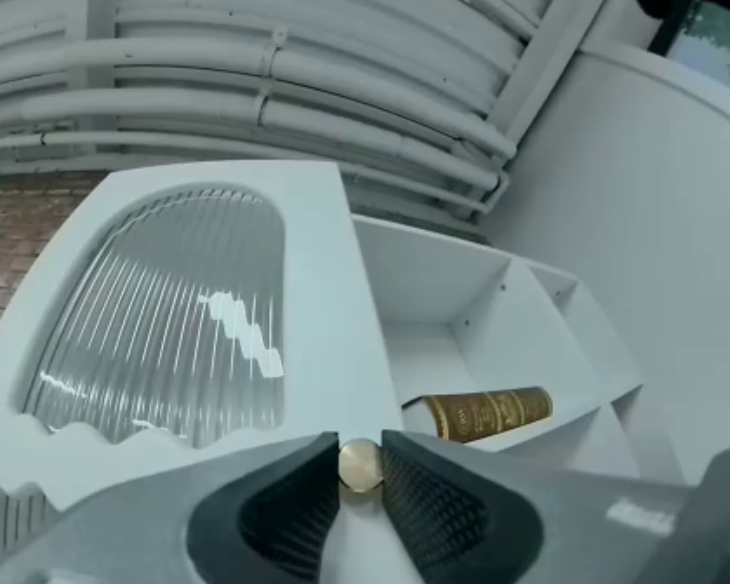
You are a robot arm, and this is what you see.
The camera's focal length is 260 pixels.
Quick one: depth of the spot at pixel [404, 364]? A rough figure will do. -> 54 cm.
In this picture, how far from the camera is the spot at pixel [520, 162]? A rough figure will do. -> 116 cm.
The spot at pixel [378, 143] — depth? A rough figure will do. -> 85 cm.
